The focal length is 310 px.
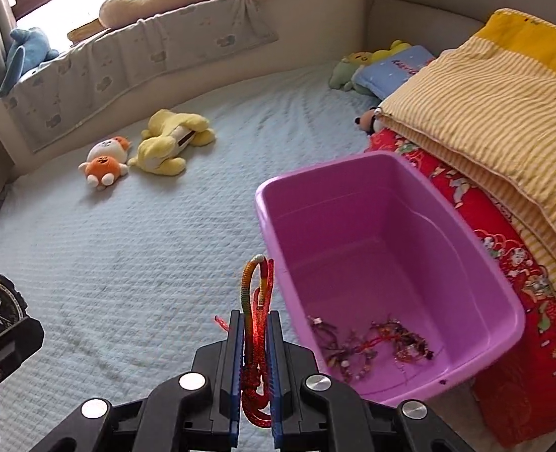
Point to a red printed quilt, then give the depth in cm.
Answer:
(518, 260), 29.6 cm

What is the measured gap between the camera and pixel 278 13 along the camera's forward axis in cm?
110.8

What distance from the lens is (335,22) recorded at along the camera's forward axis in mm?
1216

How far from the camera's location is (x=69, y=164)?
3.251ft

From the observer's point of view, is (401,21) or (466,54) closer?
(466,54)

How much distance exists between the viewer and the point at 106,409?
2.33 inches

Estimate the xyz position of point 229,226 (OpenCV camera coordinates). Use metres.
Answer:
(-0.104, 0.000, 0.667)

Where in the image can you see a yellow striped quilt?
(518, 129)

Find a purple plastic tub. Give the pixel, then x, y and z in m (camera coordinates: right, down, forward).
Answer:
(498, 291), at (0.266, 0.070, 0.296)

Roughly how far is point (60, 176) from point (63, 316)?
0.668 metres

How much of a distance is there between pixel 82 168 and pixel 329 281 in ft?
2.580

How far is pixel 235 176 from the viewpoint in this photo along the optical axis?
2.578 feet

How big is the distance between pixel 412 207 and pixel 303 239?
0.652 feet

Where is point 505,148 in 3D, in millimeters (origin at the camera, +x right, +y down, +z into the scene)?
(280, -100, 296)

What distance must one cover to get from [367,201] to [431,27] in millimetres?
911

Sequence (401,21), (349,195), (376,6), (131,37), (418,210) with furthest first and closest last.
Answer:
(376,6) → (401,21) → (131,37) → (349,195) → (418,210)

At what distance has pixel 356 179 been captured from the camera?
50.3 cm

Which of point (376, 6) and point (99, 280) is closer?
point (99, 280)

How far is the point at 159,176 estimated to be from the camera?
829 mm

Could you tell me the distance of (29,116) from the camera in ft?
3.009
